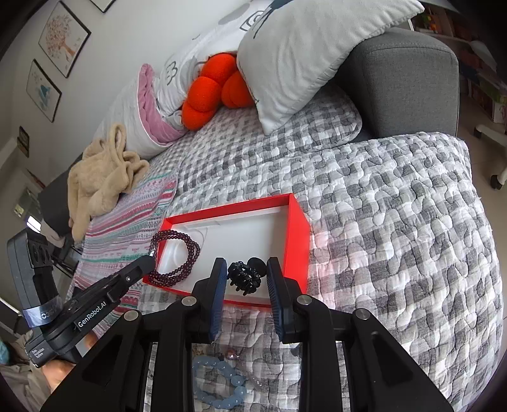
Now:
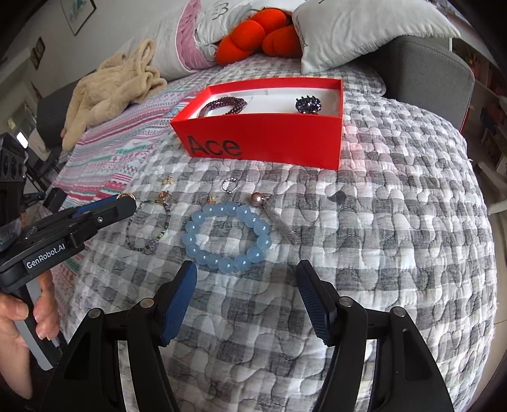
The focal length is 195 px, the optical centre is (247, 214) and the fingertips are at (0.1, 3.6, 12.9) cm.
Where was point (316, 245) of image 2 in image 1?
[280, 393]
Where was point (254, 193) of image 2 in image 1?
[228, 348]
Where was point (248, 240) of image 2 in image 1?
[230, 387]
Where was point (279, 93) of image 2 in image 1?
[230, 222]
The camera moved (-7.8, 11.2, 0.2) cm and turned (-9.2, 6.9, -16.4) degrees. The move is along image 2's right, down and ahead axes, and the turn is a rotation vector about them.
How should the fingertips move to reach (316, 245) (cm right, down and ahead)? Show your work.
Match in image 1: (280, 393)
Lens distortion: too large to triangulate
Estimated depth ≈ 13.4 cm
Right of the camera ≈ 5.0 cm
Down from the camera ≈ 2.2 cm
From the fingertips = (right, down, depth) − fingertips = (5.0, 2.2, 13.4) − (0.1, 3.6, 12.9) = (4.9, -1.4, 0.5) cm
Is that point where the fingertips would close? maybe
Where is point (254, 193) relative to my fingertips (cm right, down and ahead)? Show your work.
Match in image 1: (228, 348)
Lens distortion: too large to triangulate
Estimated depth ≈ 16.6 cm
Right of the camera = (x − centre x) × depth ÷ focal length = (254 − 247) × 16.6 ÷ 195 = 0.6 cm
Down from the camera = (y − centre y) × depth ÷ focal length = (193 − 214) × 16.6 ÷ 195 = -1.8 cm
From the fingertips = (right, down, depth) − fingertips = (0.6, -1.8, 16.6) − (0.1, 3.6, 12.9) = (0.5, -5.4, 3.7) cm
Is that point where the fingertips would close? no
